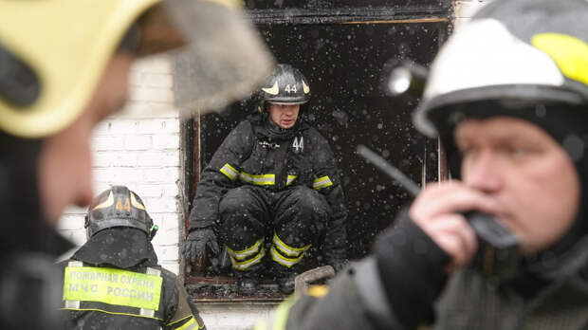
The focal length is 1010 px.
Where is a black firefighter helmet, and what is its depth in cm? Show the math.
Position in the image: (118, 211)
Opposite edges: (86, 214), (146, 210)
Size in the image = √((146 − 86)² + (214 − 210)²) = 60 px
Actual size ≈ 25.3 cm
Depth = focal length × actual size ÷ size in the image = 1010 × 25.3 ÷ 60 = 425.9 cm
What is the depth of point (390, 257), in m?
2.548
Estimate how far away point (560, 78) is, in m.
2.651
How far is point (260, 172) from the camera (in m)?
5.240
